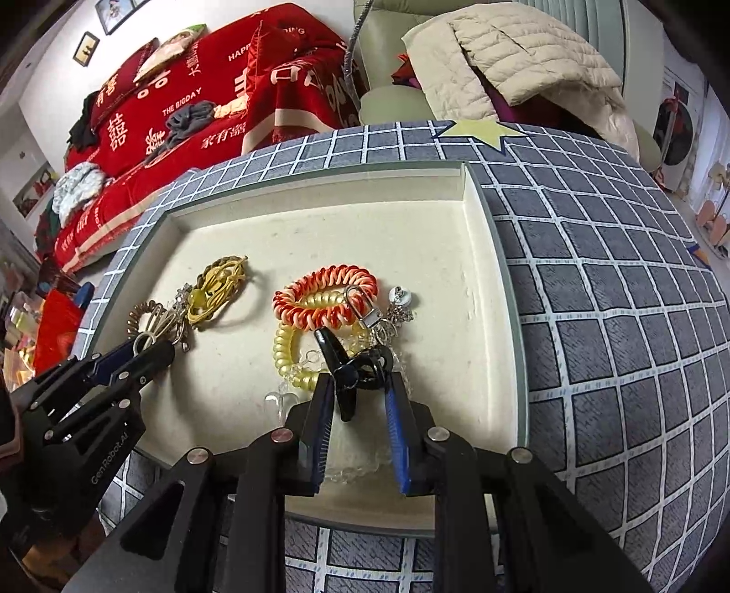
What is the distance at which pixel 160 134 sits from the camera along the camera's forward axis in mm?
1087

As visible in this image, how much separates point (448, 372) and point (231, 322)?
0.136 meters

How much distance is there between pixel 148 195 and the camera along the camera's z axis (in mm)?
906

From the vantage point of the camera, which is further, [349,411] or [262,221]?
[262,221]

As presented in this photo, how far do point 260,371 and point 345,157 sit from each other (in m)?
0.233

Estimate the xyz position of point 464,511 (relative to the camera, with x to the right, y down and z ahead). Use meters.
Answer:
(0.024, 0.045, 0.048)

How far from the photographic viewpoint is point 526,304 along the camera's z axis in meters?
0.141

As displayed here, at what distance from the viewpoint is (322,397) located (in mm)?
101

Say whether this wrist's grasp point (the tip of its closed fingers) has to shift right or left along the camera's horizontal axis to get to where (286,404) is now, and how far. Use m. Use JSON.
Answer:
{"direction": "left", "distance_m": 0.037}

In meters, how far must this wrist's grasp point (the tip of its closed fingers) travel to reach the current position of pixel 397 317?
0.044

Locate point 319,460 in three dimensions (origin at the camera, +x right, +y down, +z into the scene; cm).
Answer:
(-1.1, 4.3, 7.3)

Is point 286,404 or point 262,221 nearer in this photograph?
point 286,404

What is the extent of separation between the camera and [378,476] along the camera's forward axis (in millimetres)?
111

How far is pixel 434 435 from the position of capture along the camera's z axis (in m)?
0.077

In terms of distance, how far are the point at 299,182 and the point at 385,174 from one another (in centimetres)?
6.8

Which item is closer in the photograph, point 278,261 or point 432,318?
point 432,318

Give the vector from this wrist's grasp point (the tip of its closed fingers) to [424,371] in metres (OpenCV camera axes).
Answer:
(0.032, -0.007, 0.004)

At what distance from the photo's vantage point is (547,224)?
16.9cm

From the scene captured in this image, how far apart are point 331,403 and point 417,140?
0.284 meters

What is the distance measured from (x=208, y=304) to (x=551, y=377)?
215mm

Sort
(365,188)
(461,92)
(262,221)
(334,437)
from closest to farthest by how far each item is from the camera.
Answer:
1. (334,437)
2. (365,188)
3. (262,221)
4. (461,92)

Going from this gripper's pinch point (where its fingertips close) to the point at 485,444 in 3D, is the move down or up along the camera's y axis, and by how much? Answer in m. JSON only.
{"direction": "down", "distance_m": 0.024}

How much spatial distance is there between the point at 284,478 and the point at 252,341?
0.354ft

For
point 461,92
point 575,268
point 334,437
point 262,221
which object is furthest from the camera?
point 461,92

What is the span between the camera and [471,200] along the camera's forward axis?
6.58 inches

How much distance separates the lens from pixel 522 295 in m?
0.145

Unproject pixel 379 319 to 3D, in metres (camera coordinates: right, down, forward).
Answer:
(0.011, 0.004, 0.137)
